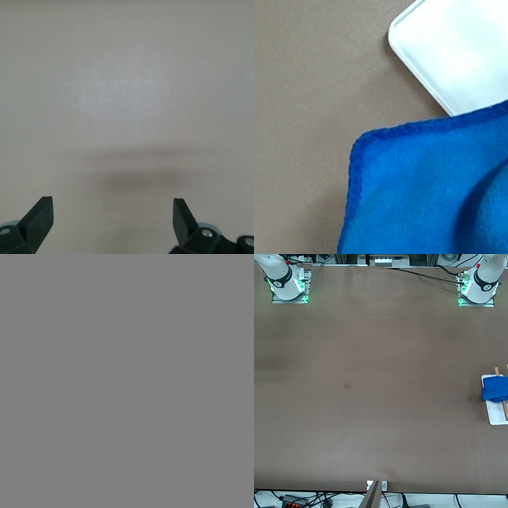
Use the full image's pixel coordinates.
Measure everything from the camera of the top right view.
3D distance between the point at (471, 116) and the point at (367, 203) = 1.7 in.
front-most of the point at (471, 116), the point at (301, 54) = The point at (471, 116).
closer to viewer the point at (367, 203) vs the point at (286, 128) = The point at (367, 203).
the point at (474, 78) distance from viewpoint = 10.3 in.
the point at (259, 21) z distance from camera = 10.0 in.
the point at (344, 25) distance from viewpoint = 10.2 in.
